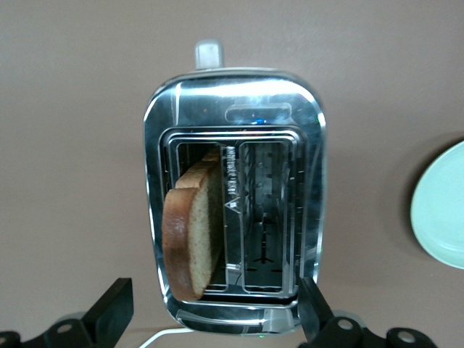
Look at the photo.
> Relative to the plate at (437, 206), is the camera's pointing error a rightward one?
no
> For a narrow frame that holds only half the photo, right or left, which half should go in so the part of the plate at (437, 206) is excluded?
left
